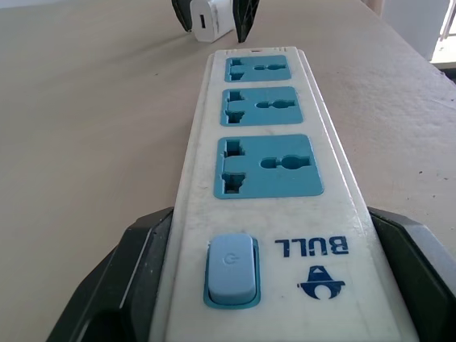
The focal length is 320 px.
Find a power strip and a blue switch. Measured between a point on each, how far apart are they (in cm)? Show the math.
Power strip: at (278, 289), depth ≈ 7.1 cm
Blue switch: at (232, 268), depth ≈ 7.1 cm
Difference across the image ≈ 1.1 cm
Depth difference = 7.1 - 7.1 = 0.0 cm
Straight-line distance = √(difference across the image² + depth difference²) = √(1.1² + 0.0²) = 1.1 cm
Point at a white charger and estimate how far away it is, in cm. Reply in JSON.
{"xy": [212, 15], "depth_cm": 26.3}
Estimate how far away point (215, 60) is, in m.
0.177
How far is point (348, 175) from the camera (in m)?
0.099
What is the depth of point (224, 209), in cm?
8.9
